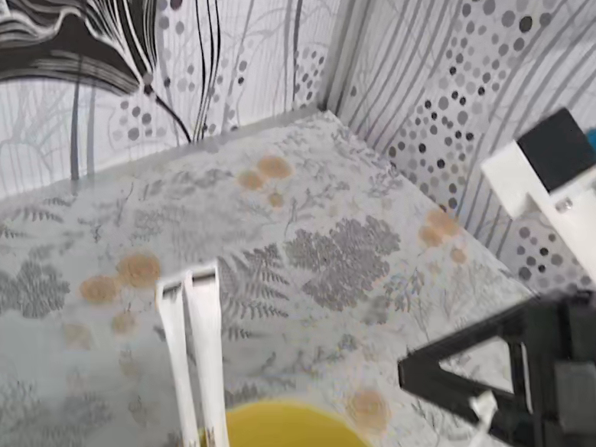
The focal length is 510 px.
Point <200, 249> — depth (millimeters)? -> 513 mm.
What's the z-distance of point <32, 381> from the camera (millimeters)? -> 391 mm.
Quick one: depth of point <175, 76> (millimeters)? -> 585 mm.
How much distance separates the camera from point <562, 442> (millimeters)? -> 208 mm.
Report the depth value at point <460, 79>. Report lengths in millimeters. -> 636 mm.
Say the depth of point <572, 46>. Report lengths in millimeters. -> 533 mm.
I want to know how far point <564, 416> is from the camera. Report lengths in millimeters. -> 198 mm.
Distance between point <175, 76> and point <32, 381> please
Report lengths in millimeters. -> 333 mm.
